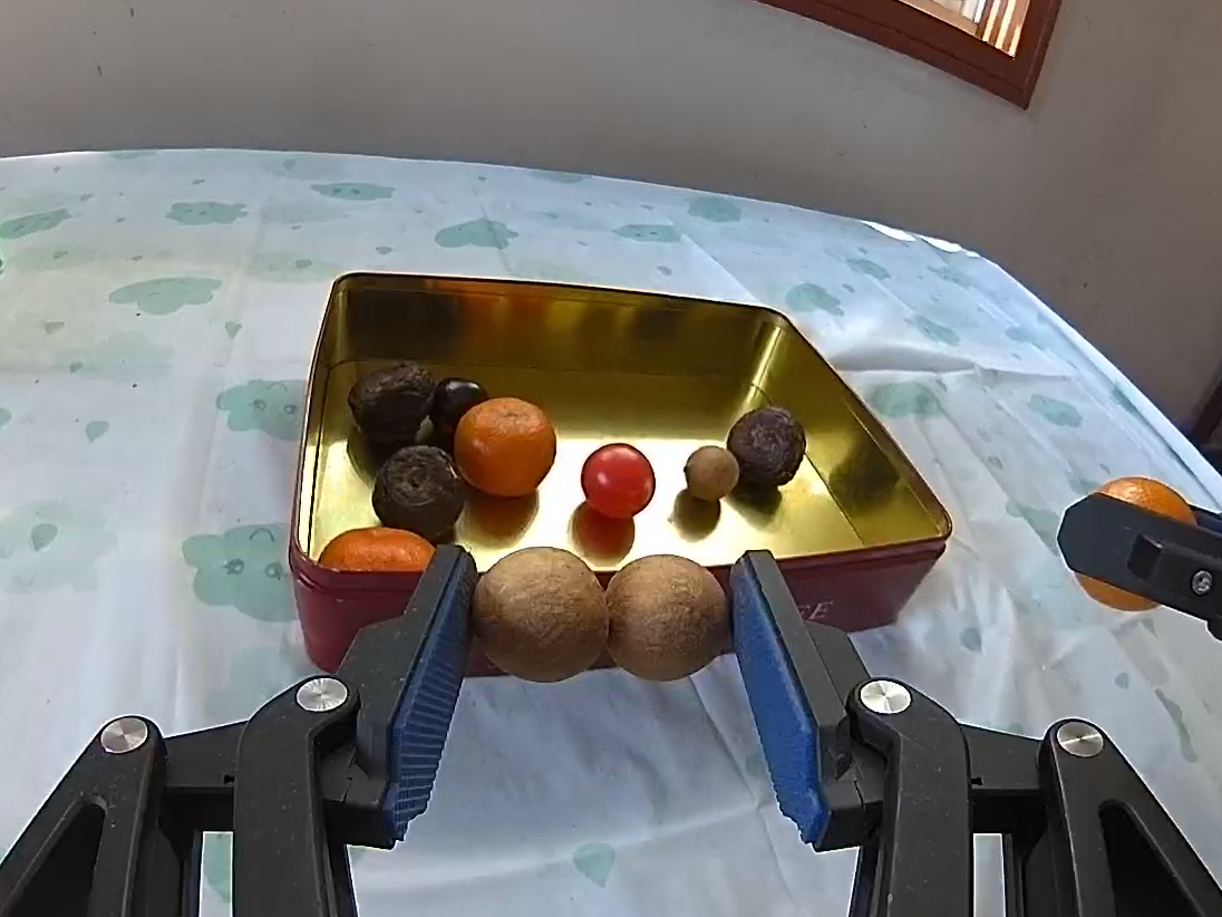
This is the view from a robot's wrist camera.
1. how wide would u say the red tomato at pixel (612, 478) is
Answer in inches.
It measures about 1.1 in.
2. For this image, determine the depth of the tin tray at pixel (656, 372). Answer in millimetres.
375 mm.
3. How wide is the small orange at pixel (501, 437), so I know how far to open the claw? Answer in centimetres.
4.0 cm, roughly.
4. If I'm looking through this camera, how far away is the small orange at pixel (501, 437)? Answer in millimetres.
I'd estimate 261 mm.
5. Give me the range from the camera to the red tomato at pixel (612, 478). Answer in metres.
It's 0.265 m away.
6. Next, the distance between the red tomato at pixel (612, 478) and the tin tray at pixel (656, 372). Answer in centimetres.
It's about 12.1 cm.
